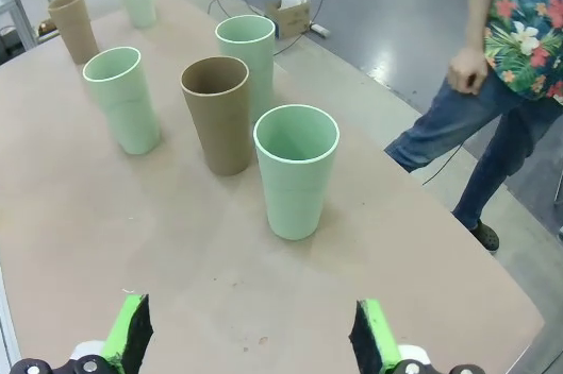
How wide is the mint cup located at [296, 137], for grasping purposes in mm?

74

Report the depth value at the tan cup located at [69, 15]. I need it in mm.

729

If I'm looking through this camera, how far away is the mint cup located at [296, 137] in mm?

433

